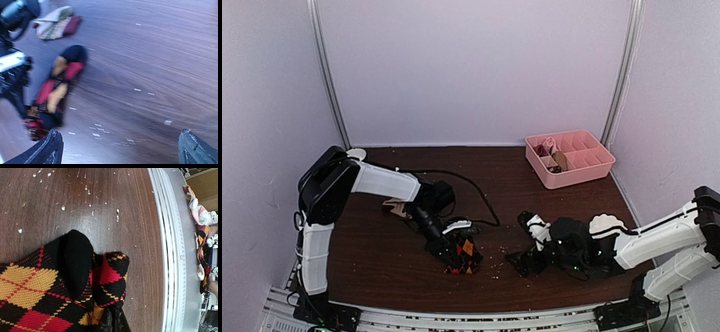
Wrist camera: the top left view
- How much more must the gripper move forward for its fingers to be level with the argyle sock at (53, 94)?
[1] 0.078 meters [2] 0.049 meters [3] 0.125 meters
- [3] 0.125 meters
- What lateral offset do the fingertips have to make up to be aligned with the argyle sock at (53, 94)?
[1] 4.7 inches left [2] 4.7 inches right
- [1] 4.7 inches left
